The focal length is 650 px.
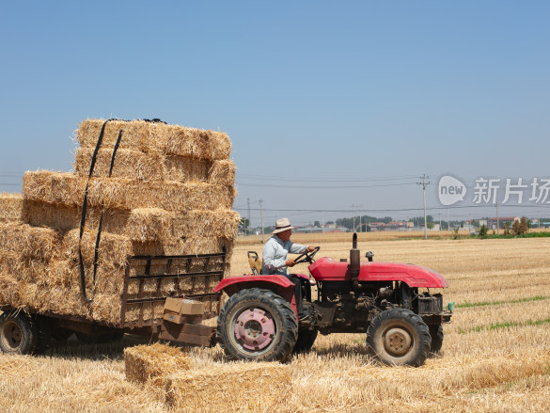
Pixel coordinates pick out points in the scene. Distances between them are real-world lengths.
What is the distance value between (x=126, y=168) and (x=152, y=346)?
86.7 inches

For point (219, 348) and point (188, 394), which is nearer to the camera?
point (188, 394)

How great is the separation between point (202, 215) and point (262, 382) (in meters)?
3.03

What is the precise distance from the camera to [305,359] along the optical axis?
7710 millimetres

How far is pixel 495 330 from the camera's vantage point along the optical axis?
379 inches

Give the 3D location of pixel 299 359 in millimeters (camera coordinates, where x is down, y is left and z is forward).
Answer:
(1814, -289, 7710)

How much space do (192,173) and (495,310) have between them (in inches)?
248

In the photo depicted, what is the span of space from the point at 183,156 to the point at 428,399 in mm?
4335

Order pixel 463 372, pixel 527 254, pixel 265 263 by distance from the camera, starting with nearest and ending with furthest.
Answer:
pixel 463 372 → pixel 265 263 → pixel 527 254

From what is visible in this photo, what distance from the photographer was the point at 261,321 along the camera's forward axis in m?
7.49

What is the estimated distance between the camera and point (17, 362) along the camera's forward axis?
25.7 ft

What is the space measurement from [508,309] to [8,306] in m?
8.31

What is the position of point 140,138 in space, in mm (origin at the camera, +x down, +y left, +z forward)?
(-846, 1681, 8057)

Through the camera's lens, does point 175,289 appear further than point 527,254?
No

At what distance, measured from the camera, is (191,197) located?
27.1 feet

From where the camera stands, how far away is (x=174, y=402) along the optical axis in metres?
5.56

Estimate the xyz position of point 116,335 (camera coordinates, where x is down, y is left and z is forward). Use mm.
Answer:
(1962, 2423, 9895)

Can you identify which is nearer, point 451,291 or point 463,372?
point 463,372

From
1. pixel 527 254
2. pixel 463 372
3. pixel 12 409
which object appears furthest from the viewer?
pixel 527 254

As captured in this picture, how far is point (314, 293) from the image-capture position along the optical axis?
882 cm

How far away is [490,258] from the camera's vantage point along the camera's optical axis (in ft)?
85.3

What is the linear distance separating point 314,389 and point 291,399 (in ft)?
1.16

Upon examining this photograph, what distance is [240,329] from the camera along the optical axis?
7555 mm
